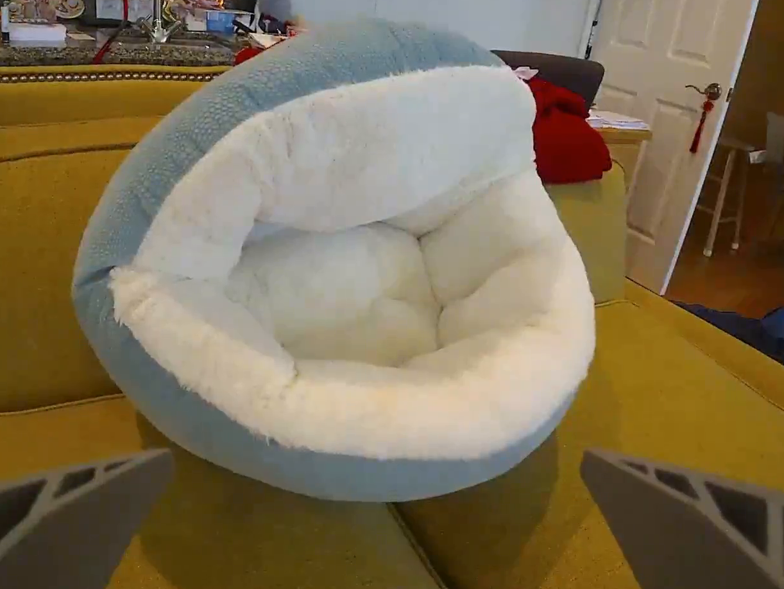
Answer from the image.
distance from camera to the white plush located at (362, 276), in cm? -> 63.8
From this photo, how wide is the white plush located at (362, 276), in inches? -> 9.6
